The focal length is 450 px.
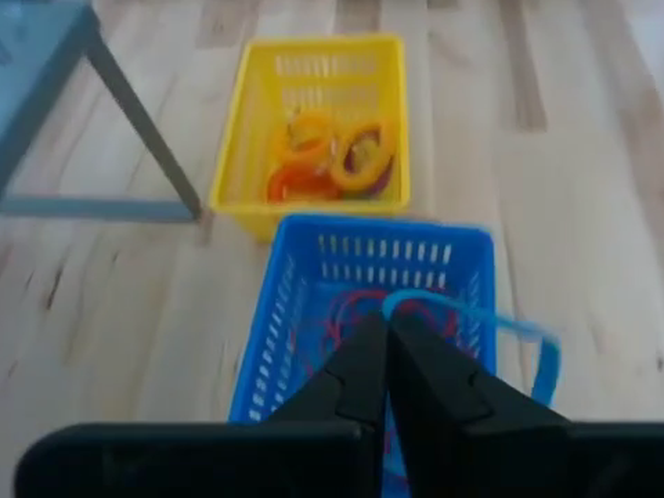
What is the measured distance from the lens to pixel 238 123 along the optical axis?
0.970 feet

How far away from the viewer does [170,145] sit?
365 millimetres

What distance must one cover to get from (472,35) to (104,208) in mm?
343

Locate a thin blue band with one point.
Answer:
[533, 345]

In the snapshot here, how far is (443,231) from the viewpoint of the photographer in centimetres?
23.3

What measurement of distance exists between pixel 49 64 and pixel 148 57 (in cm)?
27.6

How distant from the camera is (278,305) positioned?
0.790 feet

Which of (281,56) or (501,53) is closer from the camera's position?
(281,56)

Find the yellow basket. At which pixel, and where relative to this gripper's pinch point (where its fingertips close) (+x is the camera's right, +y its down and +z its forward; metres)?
[249, 139], offset (-0.070, -0.095, 0.198)

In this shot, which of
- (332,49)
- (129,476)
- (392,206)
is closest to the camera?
(129,476)

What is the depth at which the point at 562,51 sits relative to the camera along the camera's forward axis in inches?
14.83

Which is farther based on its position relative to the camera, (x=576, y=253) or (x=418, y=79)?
(x=418, y=79)

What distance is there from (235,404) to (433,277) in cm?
13.0

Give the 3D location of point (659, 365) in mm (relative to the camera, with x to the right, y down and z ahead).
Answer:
(183, 65, 240)

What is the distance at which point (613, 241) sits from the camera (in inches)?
11.10

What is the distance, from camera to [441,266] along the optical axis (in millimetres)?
252

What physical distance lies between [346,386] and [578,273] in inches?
10.09

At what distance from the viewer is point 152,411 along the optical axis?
258 mm

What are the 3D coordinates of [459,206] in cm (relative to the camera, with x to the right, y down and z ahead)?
(8.9, -2.9, 30.7)

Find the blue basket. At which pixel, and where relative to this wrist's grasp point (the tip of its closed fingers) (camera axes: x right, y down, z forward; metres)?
(266, 361), offset (-0.047, 0.037, 0.117)
